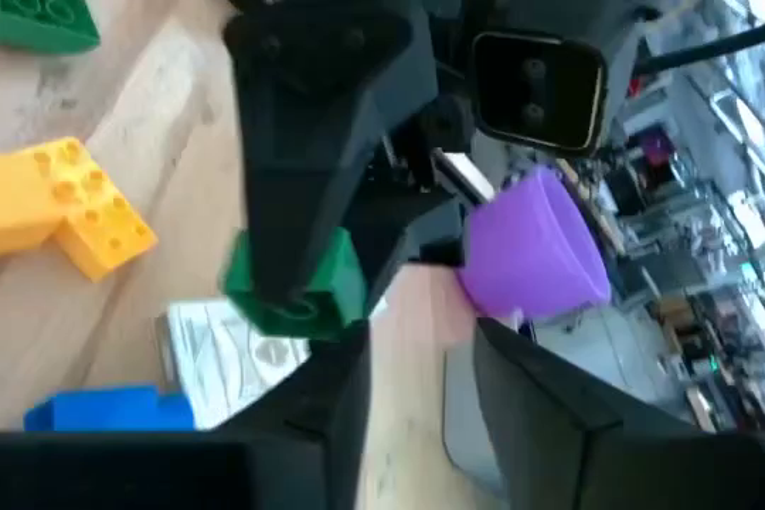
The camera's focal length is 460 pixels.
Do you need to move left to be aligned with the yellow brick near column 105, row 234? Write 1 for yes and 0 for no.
1
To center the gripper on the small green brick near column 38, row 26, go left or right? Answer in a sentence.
The small green brick near column 38, row 26 is positioned to the gripper's left.
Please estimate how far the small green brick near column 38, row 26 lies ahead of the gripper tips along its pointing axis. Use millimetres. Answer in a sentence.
The forward offset of the small green brick near column 38, row 26 from the gripper's fingertips along the tool axis is 156 mm.
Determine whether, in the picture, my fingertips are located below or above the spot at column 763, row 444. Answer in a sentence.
The fingertips appear above the spot at column 763, row 444 in the picture.
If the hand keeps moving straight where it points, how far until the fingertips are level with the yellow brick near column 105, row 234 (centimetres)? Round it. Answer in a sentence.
Ignoring sideways offset, the yellow brick near column 105, row 234 is ahead of the fingertips along the tool axis by 11 cm.
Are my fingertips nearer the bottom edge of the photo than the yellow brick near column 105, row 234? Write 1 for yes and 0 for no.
1.
